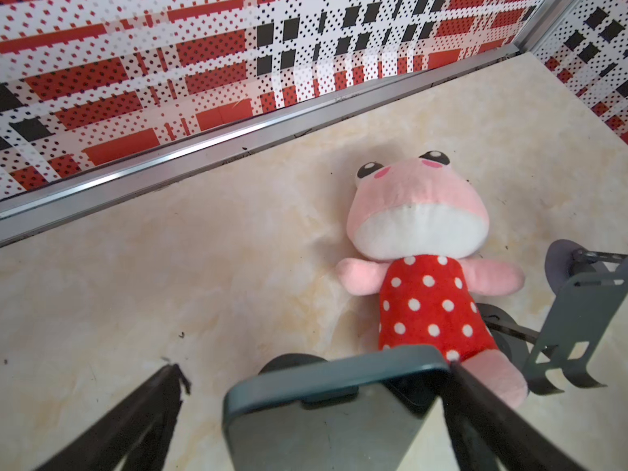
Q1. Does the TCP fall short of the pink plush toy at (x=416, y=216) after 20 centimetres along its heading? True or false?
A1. False.

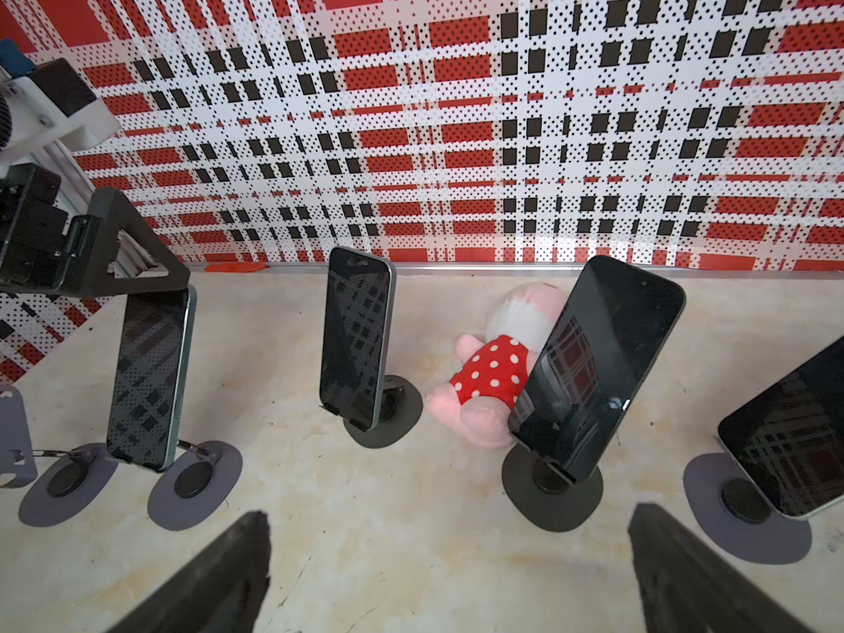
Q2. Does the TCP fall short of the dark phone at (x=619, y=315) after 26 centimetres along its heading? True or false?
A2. False.

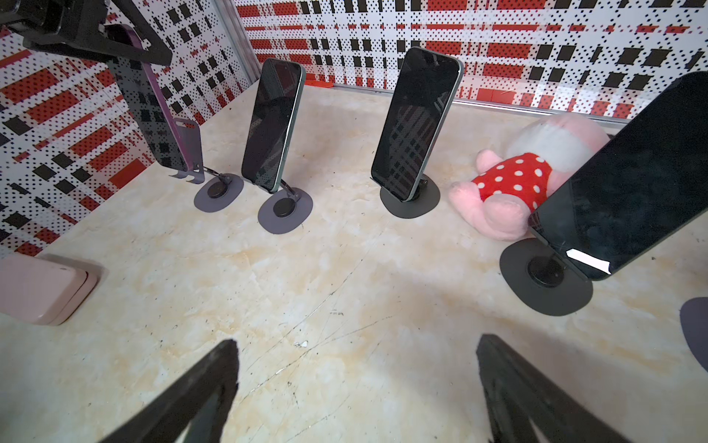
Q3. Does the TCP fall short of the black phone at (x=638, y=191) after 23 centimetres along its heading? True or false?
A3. False.

